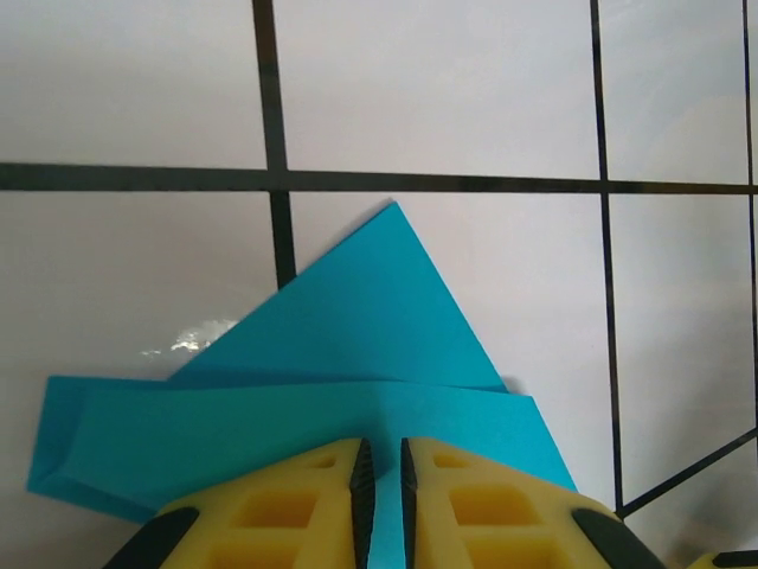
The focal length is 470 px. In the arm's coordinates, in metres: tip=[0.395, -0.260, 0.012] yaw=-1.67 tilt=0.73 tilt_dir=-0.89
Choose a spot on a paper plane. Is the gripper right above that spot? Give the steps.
Paper plane: pixel (355, 344)
Spot straight below the gripper: (379, 455)
Error right in the picture ≈ -0.005 m
Error up in the picture ≈ 0.023 m
Picture right, in the arm's axes = (cos(yaw), sin(yaw)) = (cos(-1.67), sin(-1.67)) = (-0.099, -0.995)
Picture up, in the arm's axes = (-sin(yaw), cos(yaw)) = (0.995, -0.099)
Move = error right * picture right + error up * picture up = -0.005 * (-0.099, -0.995) + 0.023 * (0.995, -0.099) = (0.023, 0.003) m
Target = tip + move = (0.395, -0.260) + (0.023, 0.003) = (0.418, -0.257) m
Length of the move = sqrt(0.023^2 + 0.003^2) = 0.023 m
Lined up (within 0.02 m)? 0.023 >= 0.02, so no
